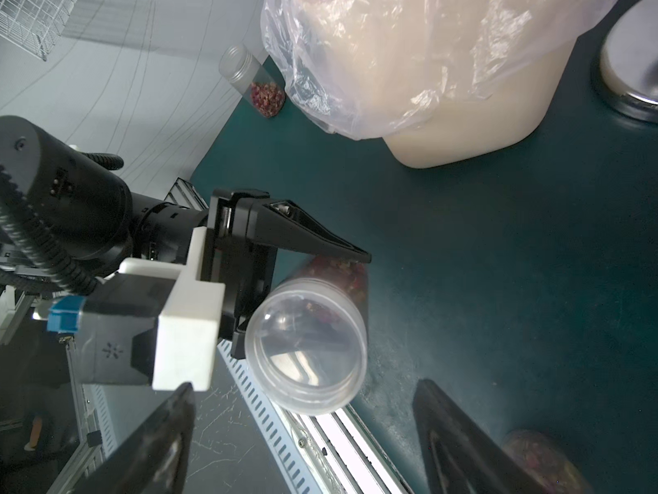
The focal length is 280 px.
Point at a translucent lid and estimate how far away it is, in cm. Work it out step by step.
Pixel: (318, 309)
Opposite edges: (262, 304), (357, 392)
Apparent span = sqrt((357 - 262)**2 + (392 - 304)**2) = 129 px
True span ~ 5.8 cm
Depth = focal length * true span / apparent span = 280 * 5.8 / 129 = 12.6 cm
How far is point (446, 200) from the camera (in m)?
0.373
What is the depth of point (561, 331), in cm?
28.2
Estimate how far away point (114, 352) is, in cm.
10.8
